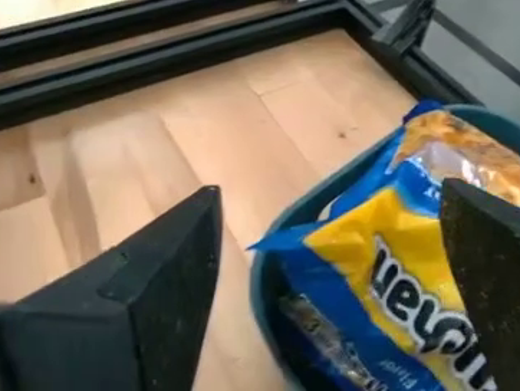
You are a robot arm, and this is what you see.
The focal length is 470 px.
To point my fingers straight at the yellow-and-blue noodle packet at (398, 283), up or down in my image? down
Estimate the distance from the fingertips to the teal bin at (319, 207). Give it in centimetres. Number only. 7
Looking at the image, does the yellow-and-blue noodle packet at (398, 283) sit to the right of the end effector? Yes
